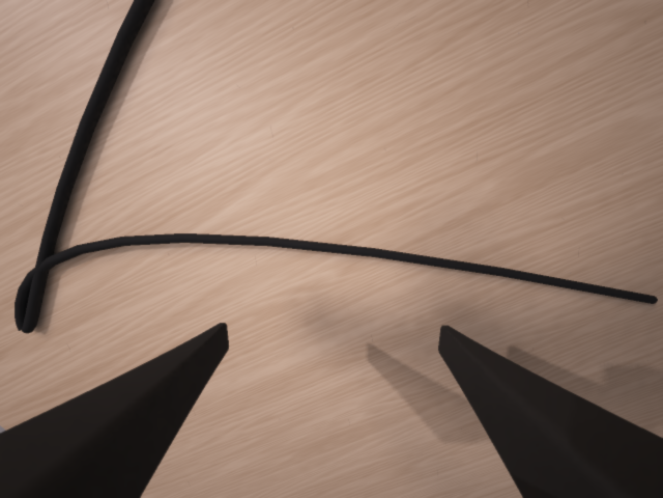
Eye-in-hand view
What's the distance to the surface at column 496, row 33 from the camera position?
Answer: about 13.9 centimeters
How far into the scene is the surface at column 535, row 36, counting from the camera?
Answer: about 14.0 centimeters
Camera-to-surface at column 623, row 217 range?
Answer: about 16.9 centimeters
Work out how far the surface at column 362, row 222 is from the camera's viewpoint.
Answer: about 16.5 centimeters
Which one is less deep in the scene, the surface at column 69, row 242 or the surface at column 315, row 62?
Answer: the surface at column 315, row 62
